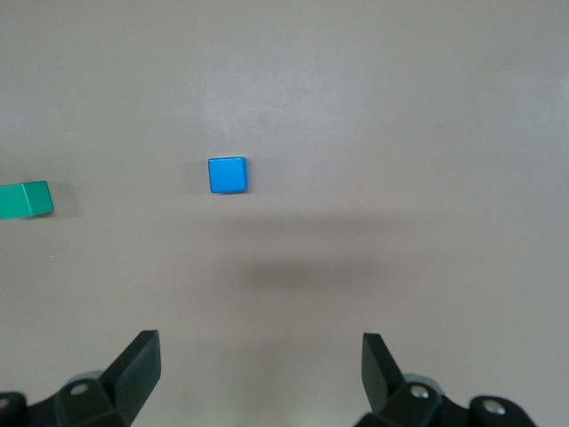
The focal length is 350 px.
The z-distance from the camera to the blue block near (227,175) is 49.8 centimeters.
The z-distance from the camera to the point at (229,364) is 60.1 centimeters.
The z-distance from the camera to the green cube near (26,199) is 50.1 centimeters.
The z-distance from the camera to the point at (118,29) is 50.4 centimeters.
